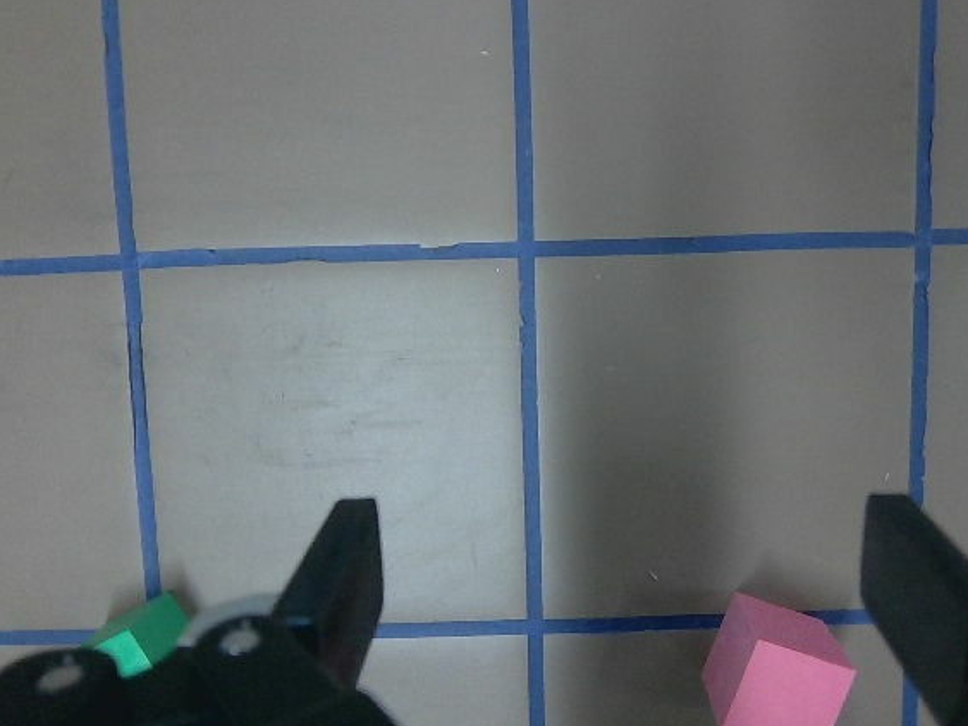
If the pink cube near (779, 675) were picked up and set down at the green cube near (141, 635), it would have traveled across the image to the left.
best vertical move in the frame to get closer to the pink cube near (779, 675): down
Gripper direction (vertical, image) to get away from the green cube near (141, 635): up.
